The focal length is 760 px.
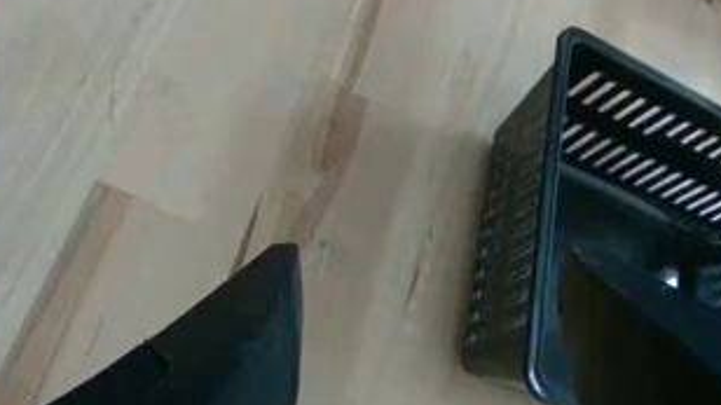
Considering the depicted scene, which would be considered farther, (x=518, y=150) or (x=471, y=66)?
(x=471, y=66)

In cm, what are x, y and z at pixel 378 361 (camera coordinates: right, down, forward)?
(0.5, 4.7, 23.0)

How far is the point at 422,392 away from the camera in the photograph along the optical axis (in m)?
0.235

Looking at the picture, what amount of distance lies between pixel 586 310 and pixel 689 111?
18.2 cm

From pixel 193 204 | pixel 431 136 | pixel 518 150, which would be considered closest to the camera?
pixel 193 204

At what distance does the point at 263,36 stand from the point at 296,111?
2.6cm

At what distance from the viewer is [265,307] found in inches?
3.36

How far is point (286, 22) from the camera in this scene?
246 millimetres

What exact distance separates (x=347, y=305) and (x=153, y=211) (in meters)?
0.063

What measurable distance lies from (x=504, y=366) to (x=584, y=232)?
0.285 feet

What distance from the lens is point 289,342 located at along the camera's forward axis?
0.098 metres

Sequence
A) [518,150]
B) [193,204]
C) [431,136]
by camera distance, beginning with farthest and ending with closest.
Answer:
[431,136]
[518,150]
[193,204]

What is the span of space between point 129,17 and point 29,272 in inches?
3.10

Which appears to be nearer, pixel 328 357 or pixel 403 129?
pixel 328 357

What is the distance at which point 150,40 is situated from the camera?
0.223 metres

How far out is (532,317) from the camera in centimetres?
19.8

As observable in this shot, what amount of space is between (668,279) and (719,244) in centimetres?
3.5

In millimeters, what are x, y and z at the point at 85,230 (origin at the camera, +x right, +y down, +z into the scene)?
(-71, 7, 201)

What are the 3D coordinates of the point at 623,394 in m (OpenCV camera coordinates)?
(0.030, 0.021, 0.086)

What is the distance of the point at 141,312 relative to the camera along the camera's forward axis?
0.202 metres

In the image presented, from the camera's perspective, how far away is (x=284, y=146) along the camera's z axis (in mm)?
234

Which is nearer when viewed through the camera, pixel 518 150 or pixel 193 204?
pixel 193 204

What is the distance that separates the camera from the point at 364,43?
0.849ft
